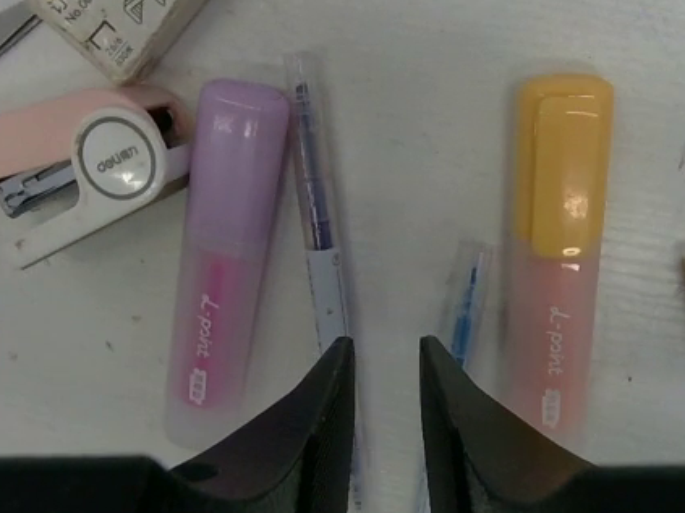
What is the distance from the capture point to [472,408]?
0.098 m

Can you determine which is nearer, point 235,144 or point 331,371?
point 331,371

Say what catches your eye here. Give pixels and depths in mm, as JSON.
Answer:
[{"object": "pens", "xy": [321, 245], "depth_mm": 183}, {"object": "orange marker", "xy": [557, 245], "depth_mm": 159}, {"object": "purple marker", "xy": [227, 261], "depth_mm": 179}]

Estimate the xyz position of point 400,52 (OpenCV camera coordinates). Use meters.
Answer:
(0.015, -0.053, 0.167)

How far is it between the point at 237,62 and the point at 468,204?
7.4cm

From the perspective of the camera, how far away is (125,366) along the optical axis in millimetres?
217

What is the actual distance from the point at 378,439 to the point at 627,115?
0.408 ft

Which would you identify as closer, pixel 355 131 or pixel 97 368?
pixel 355 131

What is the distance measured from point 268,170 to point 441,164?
4.7 centimetres

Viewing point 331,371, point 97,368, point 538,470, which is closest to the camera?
point 538,470

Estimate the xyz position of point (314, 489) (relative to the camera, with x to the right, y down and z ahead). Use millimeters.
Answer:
(-4, 33, 91)

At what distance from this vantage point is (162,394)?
8.57 inches

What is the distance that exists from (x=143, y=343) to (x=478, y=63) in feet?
0.447

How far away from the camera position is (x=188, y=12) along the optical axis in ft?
0.548

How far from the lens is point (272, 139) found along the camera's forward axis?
0.546 feet

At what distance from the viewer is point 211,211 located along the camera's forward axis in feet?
0.568

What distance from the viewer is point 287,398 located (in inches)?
4.19

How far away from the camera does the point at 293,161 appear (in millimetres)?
177
